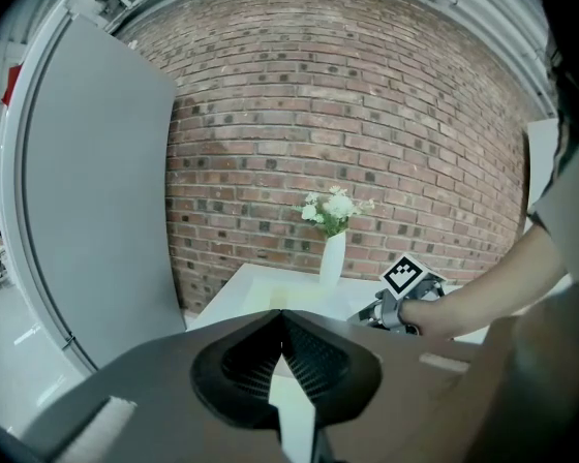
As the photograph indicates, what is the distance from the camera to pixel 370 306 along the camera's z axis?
25.1 cm

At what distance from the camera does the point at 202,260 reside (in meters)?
0.675

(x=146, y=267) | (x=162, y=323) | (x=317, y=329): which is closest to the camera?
(x=317, y=329)

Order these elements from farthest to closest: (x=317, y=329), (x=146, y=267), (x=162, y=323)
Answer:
1. (x=162, y=323)
2. (x=146, y=267)
3. (x=317, y=329)

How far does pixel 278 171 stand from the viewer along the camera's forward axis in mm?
558

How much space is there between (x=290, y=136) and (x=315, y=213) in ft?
1.025

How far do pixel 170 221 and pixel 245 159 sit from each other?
0.475 m

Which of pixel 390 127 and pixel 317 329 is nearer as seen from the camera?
pixel 317 329

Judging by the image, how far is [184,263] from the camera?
2.253 feet

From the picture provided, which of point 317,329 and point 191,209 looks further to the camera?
point 191,209

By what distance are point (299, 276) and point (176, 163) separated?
2.401 ft

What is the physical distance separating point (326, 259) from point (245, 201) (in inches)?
14.82

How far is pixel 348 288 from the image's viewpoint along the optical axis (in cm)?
54.2

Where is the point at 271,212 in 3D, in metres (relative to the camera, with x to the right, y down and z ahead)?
(-0.070, -0.074, 0.597)

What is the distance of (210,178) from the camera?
58.1 cm

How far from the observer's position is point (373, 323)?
230mm

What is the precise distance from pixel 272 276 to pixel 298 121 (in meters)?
0.594

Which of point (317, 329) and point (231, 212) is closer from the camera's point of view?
point (317, 329)

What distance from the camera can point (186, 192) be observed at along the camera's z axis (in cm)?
60.2

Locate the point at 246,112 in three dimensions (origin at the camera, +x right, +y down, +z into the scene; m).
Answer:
(-0.162, -0.466, 0.510)

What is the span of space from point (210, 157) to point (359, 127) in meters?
0.589

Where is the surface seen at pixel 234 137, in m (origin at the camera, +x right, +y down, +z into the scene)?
(-0.212, -0.367, 0.537)

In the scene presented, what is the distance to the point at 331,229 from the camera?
0.496 metres
